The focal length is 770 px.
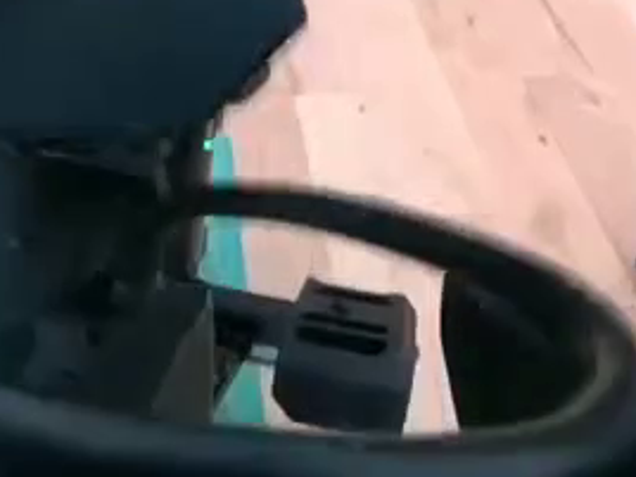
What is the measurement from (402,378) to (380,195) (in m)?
0.221

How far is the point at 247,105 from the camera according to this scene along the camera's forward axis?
0.435 meters

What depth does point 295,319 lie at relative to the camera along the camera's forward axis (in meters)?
0.193

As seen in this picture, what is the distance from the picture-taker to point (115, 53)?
0.363 ft

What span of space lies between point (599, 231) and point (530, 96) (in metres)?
0.103

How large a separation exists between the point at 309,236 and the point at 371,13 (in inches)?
7.63

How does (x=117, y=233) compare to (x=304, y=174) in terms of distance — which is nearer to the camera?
(x=117, y=233)

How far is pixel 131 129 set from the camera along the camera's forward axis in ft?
0.377

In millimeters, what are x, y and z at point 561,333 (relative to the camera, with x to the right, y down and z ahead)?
(25, 10, 83)

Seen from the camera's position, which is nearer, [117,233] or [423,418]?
[117,233]

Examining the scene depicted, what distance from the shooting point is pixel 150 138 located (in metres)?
0.118

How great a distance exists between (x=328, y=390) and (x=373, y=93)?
292mm

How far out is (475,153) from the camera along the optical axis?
0.425 meters

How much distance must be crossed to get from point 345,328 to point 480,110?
0.946ft

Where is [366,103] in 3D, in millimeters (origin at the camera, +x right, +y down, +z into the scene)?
(28, -79, 444)

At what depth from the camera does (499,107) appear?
0.448m

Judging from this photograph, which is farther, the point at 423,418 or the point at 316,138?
the point at 316,138

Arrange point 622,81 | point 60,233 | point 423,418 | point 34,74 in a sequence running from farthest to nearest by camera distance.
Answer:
point 622,81, point 423,418, point 60,233, point 34,74

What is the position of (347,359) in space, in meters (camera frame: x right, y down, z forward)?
(0.007, 0.028, 0.186)

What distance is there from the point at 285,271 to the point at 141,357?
0.289m

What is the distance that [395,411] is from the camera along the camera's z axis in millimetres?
188

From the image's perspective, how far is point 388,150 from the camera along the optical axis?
1.382ft

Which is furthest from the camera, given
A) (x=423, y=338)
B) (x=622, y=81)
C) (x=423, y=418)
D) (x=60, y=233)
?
(x=622, y=81)
